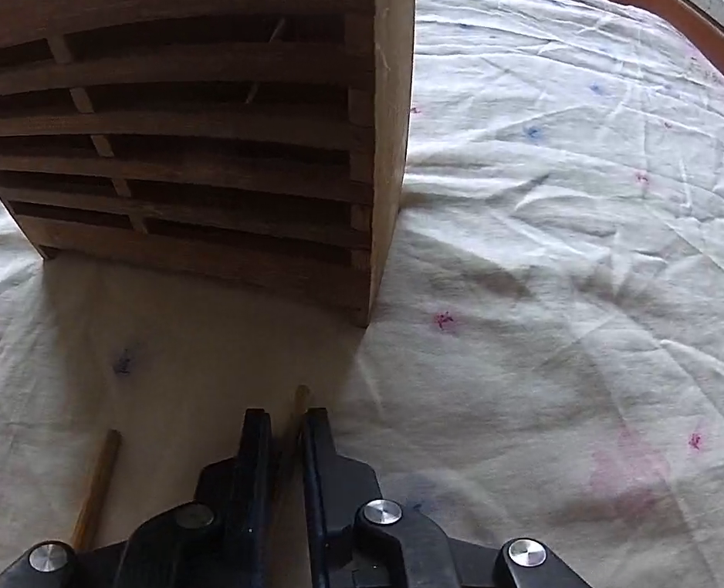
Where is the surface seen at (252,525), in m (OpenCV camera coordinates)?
(-0.019, 0.042, 0.078)

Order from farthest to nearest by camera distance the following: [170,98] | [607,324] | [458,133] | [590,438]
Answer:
[458,133] → [607,324] → [590,438] → [170,98]

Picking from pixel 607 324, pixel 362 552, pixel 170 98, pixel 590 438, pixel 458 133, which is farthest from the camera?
pixel 458 133

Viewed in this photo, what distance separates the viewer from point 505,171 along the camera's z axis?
0.192 m

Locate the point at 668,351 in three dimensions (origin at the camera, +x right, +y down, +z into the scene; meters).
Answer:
(0.108, 0.019, 0.140)

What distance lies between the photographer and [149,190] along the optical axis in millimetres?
122

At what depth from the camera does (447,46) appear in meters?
0.264

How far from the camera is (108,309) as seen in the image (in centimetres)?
14.8

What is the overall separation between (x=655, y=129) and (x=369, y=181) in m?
0.215

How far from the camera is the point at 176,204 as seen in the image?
0.399ft

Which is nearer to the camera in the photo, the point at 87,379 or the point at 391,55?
the point at 391,55

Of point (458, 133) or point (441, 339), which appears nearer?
point (441, 339)

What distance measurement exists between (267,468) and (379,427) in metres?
0.039

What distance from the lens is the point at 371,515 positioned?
0.259 feet

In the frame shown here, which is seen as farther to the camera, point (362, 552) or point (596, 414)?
point (596, 414)

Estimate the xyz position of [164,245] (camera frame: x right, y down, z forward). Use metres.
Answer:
(-0.062, -0.016, 0.140)

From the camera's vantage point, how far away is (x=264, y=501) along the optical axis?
0.282 ft

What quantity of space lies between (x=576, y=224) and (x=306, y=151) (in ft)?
0.396

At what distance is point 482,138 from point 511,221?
2.11 inches

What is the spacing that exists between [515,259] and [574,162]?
0.241 ft

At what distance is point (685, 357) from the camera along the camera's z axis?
0.455 ft

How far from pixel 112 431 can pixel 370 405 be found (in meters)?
0.076

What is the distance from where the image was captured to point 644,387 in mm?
133
